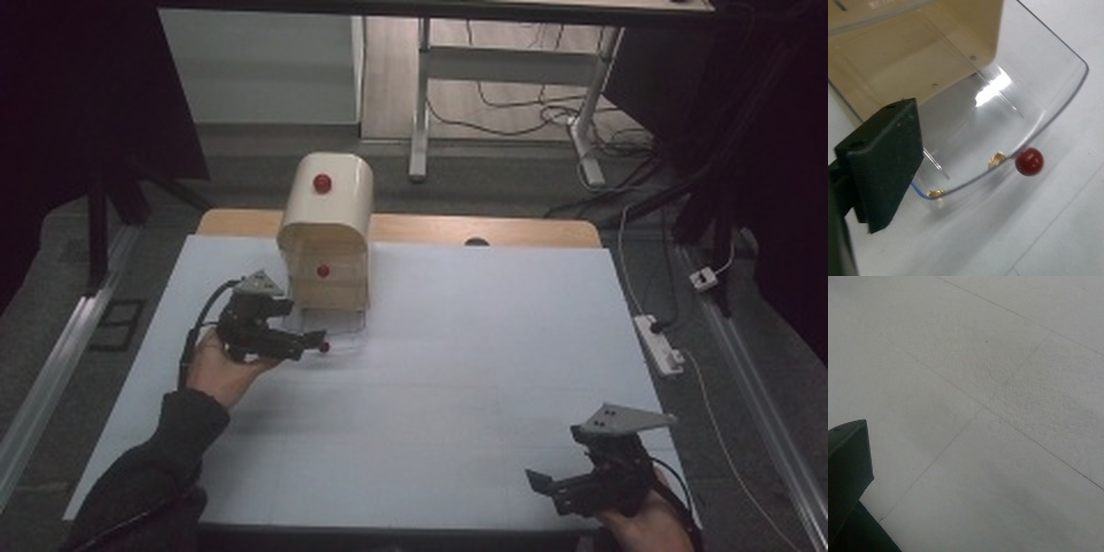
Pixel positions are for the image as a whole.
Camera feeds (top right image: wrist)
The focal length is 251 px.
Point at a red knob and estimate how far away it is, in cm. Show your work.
Location: (1029, 161)
Opposite edges: (1020, 172), (1040, 152)
Apparent size = sqrt((1040 - 1020)**2 + (172 - 152)**2) = 28 px
True size ~ 1.7 cm
Depth = focal length * true size / apparent size = 251 * 1.7 / 28 = 15.2 cm
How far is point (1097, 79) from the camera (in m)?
0.246
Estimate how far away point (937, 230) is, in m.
0.165
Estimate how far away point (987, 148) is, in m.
0.197
